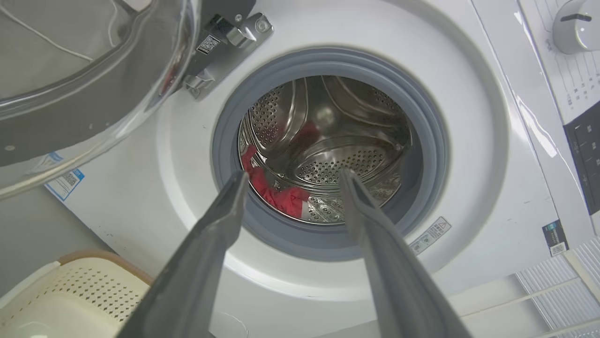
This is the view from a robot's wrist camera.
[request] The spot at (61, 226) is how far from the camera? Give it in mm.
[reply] 444 mm.
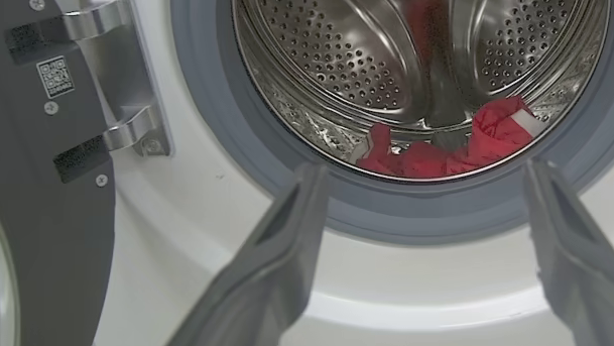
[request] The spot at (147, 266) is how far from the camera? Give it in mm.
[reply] 456 mm.
